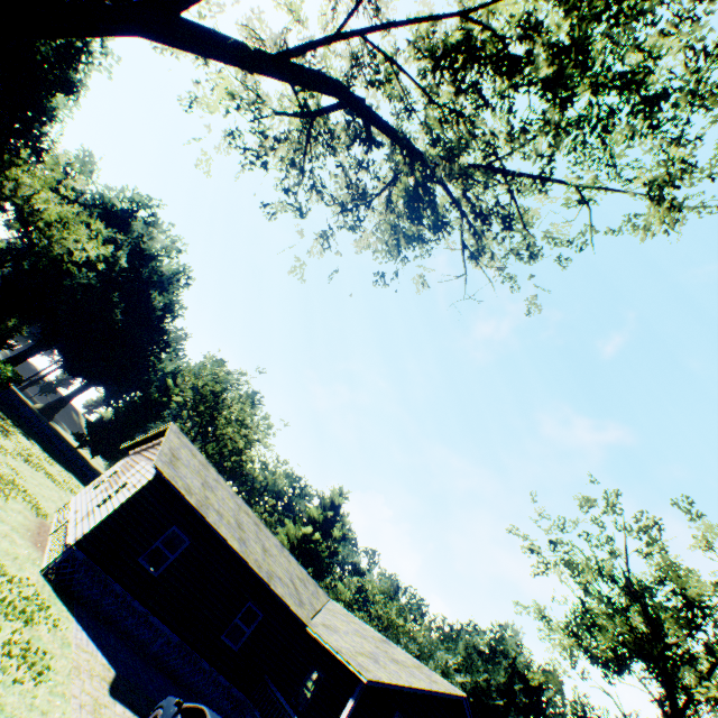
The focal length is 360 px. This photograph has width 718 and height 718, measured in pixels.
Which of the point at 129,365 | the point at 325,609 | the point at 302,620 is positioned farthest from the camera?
the point at 129,365

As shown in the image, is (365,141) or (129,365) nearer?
(365,141)

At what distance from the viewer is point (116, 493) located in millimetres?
16047

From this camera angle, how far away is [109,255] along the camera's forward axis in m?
51.2

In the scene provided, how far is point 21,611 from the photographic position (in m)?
9.14

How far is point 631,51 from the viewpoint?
757 cm

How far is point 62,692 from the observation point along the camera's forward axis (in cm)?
799

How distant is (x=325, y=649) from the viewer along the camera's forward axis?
17.9m

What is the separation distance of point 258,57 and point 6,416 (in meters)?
41.4

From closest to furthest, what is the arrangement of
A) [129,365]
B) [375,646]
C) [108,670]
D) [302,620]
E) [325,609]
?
[108,670] < [302,620] < [375,646] < [325,609] < [129,365]

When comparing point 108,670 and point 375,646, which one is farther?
point 375,646

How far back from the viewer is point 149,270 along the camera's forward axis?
6138cm

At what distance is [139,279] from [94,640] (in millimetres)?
66472

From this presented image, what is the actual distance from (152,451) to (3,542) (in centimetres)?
746

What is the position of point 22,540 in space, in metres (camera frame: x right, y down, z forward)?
(-12.26, 6.61, 13.10)

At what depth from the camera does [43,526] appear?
16.2 m

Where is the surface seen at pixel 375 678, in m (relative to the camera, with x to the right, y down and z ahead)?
(0.59, 11.64, 13.09)

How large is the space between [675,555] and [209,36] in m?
28.9

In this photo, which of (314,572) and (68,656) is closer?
(68,656)

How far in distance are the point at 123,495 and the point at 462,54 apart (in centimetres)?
1911

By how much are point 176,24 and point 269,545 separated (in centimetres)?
2097

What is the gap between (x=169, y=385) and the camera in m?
78.3

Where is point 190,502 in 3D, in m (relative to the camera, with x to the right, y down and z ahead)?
(-6.54, 5.54, 13.91)
